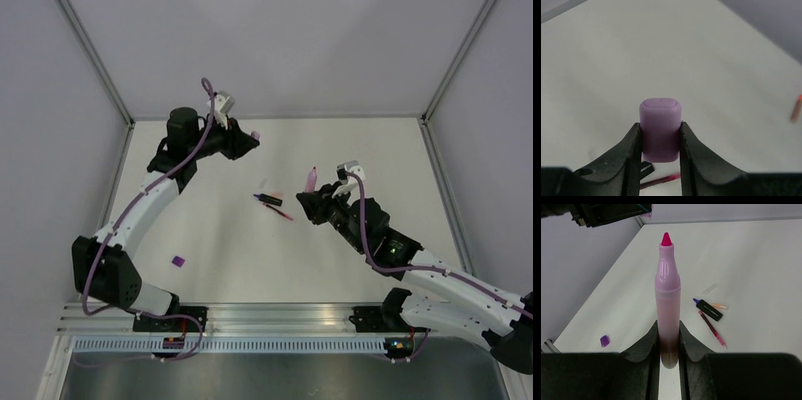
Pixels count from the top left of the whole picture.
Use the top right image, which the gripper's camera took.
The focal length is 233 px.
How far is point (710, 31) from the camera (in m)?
0.639
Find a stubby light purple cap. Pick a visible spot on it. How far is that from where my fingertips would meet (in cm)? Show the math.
Where the fingertips would meet: pixel (659, 127), depth ~ 14.9 cm
Stubby light purple cap: pixel (659, 127), depth ~ 12.9 cm
Forward = object depth - fingertip depth = 12.9 - 14.9 = -2.0 cm
Right of the fingertips ~ 0.0 cm
Down from the fingertips ~ -0.2 cm
Straight-line distance = sqrt(forward**2 + right**2 + down**2) = sqrt((-2.0)**2 + 0.0**2 + (-0.2)**2) = 2.0 cm
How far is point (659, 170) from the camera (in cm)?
43.1
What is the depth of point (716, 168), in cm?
7.8
